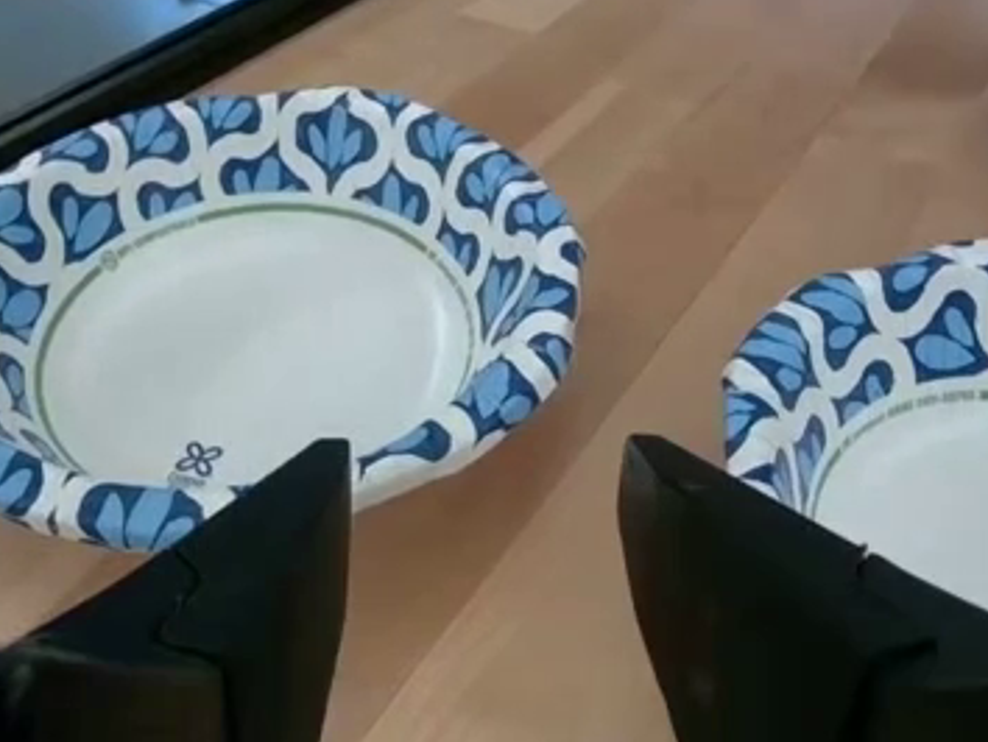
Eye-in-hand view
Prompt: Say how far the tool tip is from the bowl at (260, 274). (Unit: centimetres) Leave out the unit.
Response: 19.0

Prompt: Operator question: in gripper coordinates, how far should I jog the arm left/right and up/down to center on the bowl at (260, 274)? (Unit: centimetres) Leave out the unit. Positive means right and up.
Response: -5.7, -2.7

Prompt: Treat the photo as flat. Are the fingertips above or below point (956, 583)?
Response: above

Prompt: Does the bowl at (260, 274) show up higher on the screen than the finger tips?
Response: yes

